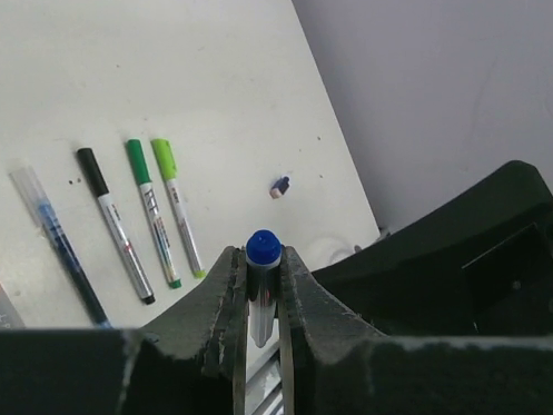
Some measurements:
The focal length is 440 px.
Let me know the depth of the spot at pixel (544, 269). Report lengths in centimetres. No need to be exact. -> 16
I wonder if the spot at pixel (88, 264) is further away from the camera than the spot at pixel (335, 319). Yes or no? -> yes
The spot at pixel (235, 185) is how far from the camera in centimetres? No need to be exact. -> 50
Distance of the spot at pixel (547, 210) from camera < 10 centimeters? Yes or no? -> no
Tell me how much more distant the spot at pixel (462, 88) is than the spot at pixel (461, 213). Report lengths in centimetres. No need to be exact. -> 51
